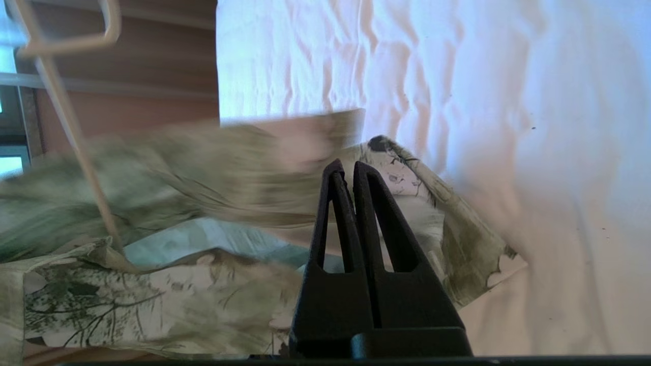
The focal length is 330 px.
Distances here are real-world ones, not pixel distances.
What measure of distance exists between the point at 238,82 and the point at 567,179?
63.5 cm

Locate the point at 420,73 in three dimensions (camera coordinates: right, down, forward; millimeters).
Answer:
(93, -107, 316)

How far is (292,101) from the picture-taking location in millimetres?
526

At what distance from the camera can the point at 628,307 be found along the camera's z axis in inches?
7.13

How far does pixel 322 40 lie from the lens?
445mm

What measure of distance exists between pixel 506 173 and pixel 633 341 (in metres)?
0.121

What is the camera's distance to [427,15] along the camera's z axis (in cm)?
30.0

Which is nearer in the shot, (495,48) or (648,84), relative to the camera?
(648,84)

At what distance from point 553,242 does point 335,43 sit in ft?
1.100

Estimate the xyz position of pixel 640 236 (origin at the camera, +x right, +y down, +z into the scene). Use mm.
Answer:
(174, 29, 177)

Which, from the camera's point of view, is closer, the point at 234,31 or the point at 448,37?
the point at 448,37

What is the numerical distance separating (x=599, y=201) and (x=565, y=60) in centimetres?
9.3

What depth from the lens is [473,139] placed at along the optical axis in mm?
268

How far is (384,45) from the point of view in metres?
0.356

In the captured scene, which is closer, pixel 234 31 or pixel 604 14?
pixel 604 14

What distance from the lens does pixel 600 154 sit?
0.638 ft

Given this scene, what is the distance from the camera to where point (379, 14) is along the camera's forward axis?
1.190ft
